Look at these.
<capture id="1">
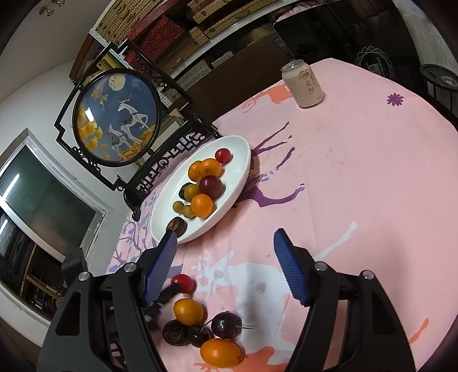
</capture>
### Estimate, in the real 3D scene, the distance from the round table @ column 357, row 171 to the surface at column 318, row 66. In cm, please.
43.4 cm.

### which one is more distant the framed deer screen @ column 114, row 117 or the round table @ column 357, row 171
The framed deer screen.

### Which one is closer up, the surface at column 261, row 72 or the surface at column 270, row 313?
The surface at column 270, row 313.

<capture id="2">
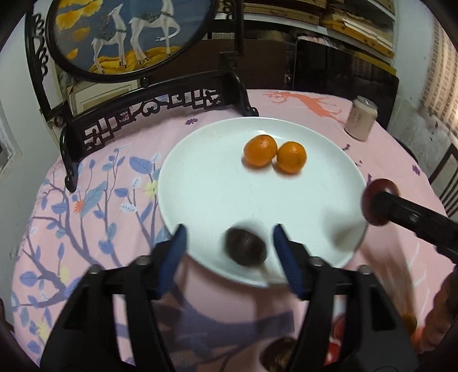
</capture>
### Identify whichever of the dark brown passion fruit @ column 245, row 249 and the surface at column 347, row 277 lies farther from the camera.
The dark brown passion fruit @ column 245, row 249.

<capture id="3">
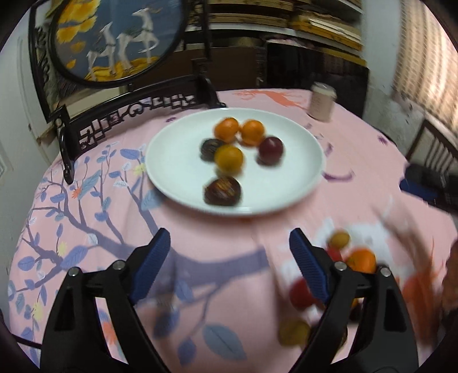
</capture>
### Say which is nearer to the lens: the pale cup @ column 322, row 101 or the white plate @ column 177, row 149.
The white plate.

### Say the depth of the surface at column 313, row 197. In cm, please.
21.0 cm.

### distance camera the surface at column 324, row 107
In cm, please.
35.7 cm.

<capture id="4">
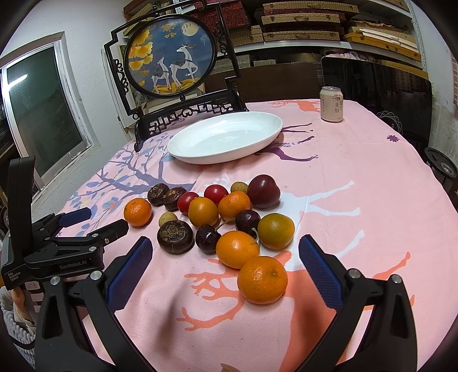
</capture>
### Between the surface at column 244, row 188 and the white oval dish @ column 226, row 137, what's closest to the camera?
The surface at column 244, row 188.

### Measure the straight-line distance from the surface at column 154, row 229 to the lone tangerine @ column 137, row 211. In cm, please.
3.3 cm.

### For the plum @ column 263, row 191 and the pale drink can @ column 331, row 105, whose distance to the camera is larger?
The pale drink can.

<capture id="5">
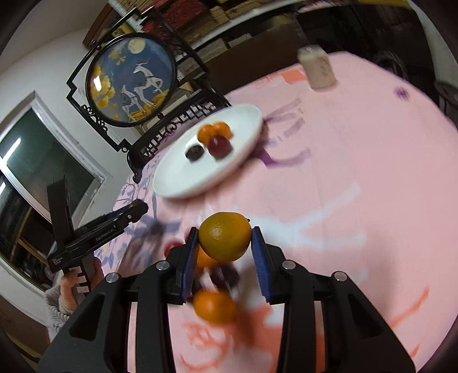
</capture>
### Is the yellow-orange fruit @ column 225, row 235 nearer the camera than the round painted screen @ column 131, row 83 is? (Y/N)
Y.

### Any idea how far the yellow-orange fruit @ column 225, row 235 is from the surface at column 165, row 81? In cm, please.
50.3 cm.

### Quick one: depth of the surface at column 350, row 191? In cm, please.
14.6 cm.

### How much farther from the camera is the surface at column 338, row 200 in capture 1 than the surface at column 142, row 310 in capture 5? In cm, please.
11.6 cm.

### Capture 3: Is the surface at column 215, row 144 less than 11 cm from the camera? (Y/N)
N.

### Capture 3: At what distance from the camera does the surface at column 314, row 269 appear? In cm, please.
7.4 cm.

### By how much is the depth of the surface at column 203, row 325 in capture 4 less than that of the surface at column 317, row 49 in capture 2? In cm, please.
148.2 cm.

